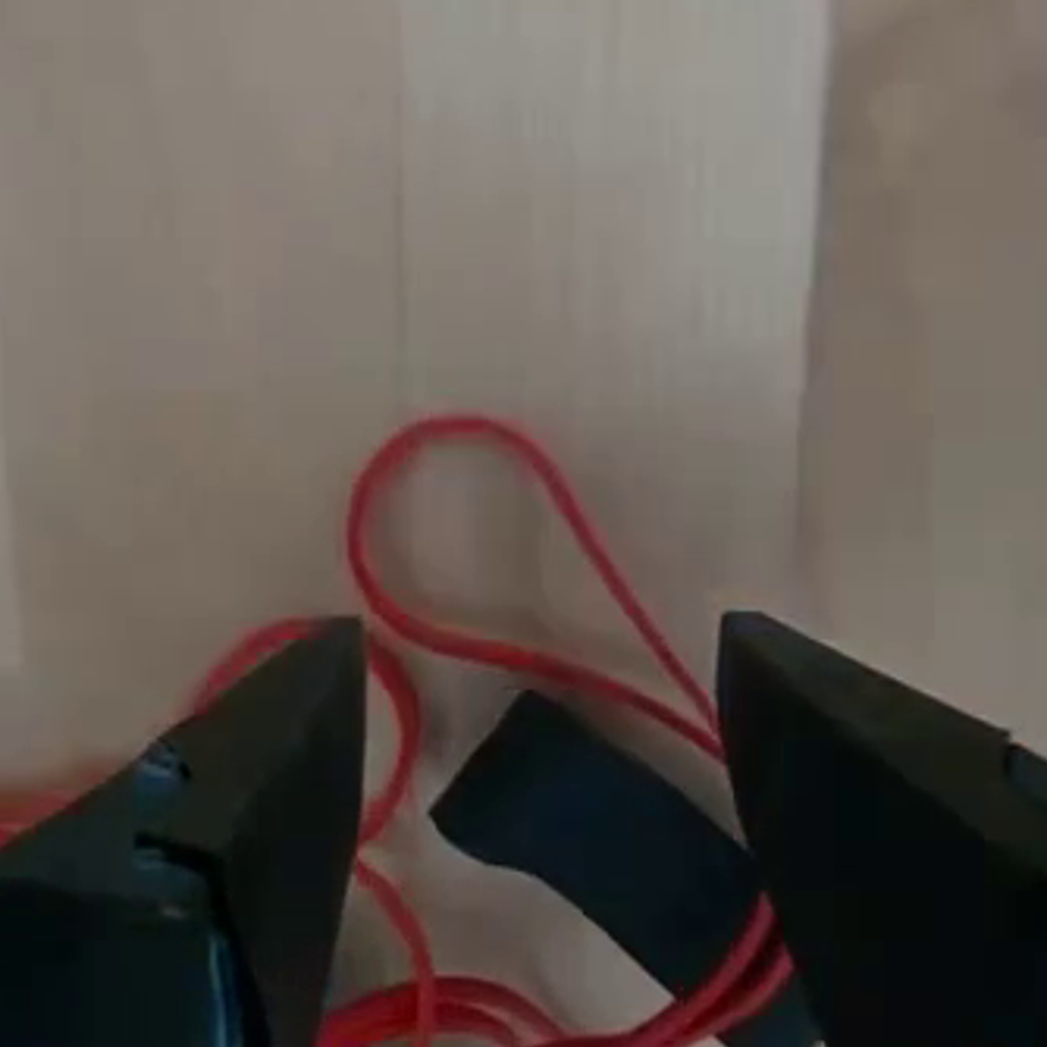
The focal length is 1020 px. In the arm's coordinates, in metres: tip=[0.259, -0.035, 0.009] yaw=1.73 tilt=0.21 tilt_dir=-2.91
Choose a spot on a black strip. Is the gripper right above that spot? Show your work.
Black strip: pixel (590, 832)
Spot straight below the gripper: (516, 623)
Offset right in the image ≈ 0.010 m
Offset up in the image ≈ -0.026 m
Image right, in the arm's axes = (cos(yaw), sin(yaw)) = (cos(1.73), sin(1.73)) = (-0.159, 0.987)
Image up, in the arm's axes = (-sin(yaw), cos(yaw)) = (-0.987, -0.159)
Move = offset right * image right + offset up * image up = 0.010 * (-0.159, 0.987) + (-0.026) * (-0.987, -0.159) = (0.024, 0.014) m
Goal = tip + move = (0.259, -0.035) + (0.024, 0.014) = (0.283, -0.021) m
Length of the move = sqrt(0.024^2 + 0.014^2) = 0.028 m
Lined up (within 0.02 m)? 0.028 >= 0.02, so no
